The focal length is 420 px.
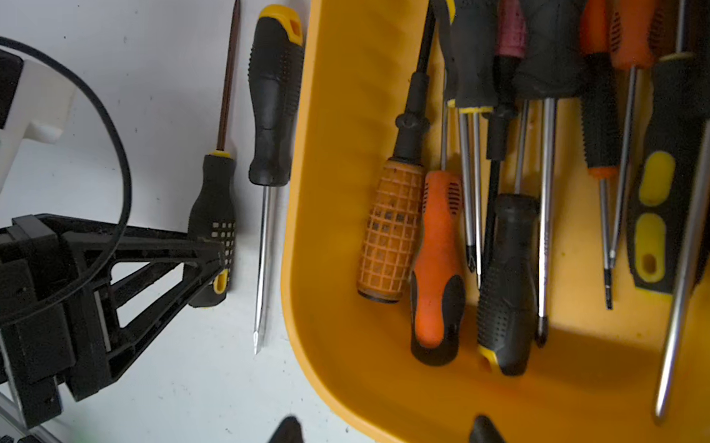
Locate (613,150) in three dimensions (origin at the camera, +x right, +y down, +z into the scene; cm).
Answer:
(10.2, -2.6, 16.0)

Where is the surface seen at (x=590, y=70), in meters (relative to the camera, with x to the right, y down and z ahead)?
(0.093, -0.056, 0.159)

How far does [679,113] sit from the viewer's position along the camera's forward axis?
0.450 feet

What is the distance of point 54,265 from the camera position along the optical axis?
0.19 metres

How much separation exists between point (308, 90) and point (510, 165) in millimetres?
96

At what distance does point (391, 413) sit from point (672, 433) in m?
0.09

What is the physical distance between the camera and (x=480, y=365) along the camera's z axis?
0.603ft

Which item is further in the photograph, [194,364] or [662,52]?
[194,364]

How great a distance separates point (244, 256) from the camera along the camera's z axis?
0.925ft

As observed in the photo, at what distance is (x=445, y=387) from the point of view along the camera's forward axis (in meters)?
0.17

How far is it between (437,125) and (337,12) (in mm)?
69

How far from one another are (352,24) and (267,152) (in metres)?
0.09

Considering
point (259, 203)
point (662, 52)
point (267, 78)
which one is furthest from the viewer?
point (259, 203)

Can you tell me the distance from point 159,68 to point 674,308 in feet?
1.13

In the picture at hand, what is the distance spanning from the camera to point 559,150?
0.18 metres

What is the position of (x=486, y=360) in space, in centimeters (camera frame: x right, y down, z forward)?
(5.8, 5.6, 18.3)

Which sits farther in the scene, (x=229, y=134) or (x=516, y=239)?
(x=229, y=134)

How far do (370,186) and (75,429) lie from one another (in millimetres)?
366

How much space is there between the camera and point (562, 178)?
179 mm

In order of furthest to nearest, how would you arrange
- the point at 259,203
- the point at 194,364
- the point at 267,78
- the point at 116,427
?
the point at 116,427 > the point at 194,364 > the point at 259,203 > the point at 267,78

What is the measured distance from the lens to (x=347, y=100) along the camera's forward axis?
0.19 m

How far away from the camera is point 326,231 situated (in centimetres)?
19.0

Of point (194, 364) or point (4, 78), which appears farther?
point (194, 364)
